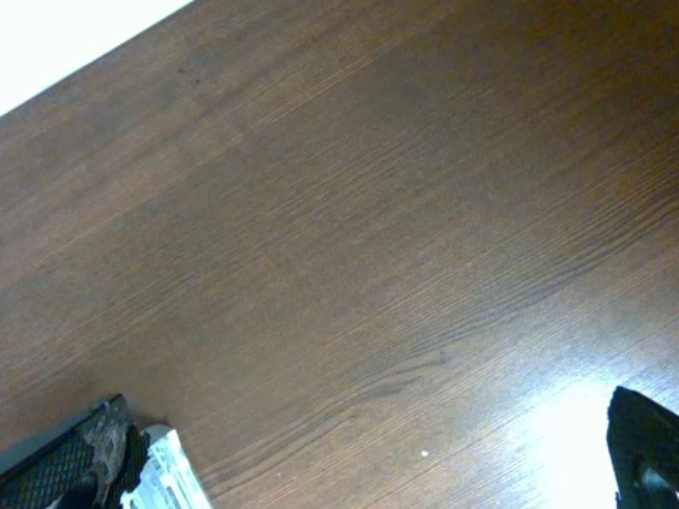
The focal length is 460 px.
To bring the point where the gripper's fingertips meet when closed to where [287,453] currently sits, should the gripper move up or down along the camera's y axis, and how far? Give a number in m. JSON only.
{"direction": "down", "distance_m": 0.145}

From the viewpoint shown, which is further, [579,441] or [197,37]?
[197,37]

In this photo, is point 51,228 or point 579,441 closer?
point 579,441

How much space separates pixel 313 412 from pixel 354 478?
2.72 inches

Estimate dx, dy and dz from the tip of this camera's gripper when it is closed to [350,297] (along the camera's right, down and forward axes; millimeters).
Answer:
(8, 5, 327)

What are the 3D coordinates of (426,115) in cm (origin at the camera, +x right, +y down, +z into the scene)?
(8.3, -13.2, 43.2)

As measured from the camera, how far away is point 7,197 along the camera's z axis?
44.8 cm

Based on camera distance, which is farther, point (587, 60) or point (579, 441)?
point (587, 60)

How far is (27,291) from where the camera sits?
43.9 cm

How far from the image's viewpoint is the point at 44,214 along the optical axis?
444 millimetres

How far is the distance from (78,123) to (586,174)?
1.600 feet

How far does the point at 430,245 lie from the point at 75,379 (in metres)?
0.352

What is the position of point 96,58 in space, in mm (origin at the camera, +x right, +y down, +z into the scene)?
(-239, -193, 455)

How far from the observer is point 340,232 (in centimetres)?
42.7

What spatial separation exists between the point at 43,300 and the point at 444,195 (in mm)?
390

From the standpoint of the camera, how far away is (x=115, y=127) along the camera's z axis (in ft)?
1.468

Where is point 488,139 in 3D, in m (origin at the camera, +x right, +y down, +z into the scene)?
(0.141, -0.108, 0.427)

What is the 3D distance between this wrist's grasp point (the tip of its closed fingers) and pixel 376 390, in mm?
333

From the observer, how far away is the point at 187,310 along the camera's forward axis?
42.9 cm

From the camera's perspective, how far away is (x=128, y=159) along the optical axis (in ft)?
1.458

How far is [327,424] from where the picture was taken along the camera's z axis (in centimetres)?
41.4

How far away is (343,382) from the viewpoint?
0.416 meters

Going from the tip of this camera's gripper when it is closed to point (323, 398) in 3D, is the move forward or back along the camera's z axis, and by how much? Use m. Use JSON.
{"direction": "forward", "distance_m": 0.322}

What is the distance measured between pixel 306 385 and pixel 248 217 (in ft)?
0.539

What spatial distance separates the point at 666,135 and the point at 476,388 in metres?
0.297
